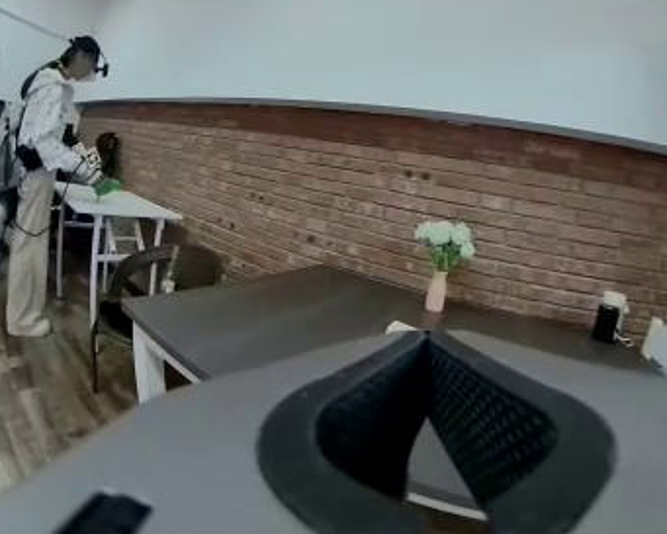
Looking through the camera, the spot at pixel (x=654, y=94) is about 459mm away.
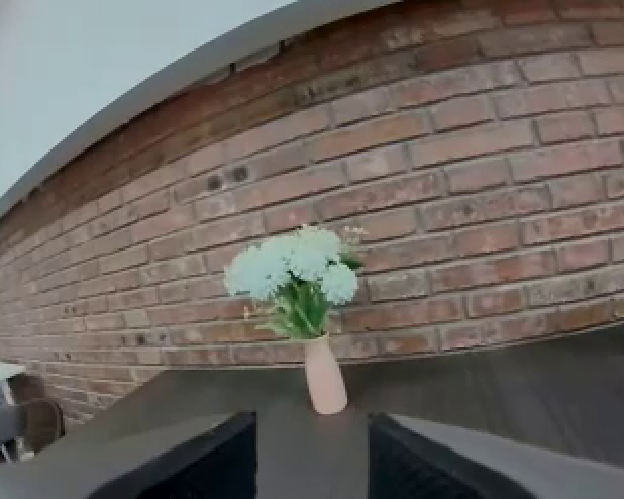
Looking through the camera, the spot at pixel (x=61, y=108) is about 628mm away.
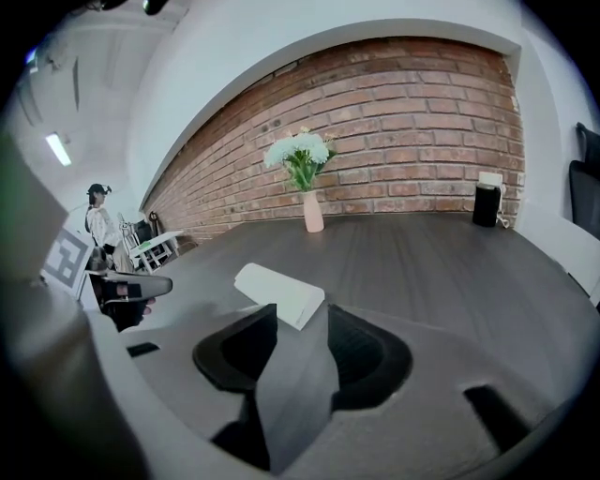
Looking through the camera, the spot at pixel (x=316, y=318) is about 170mm away.
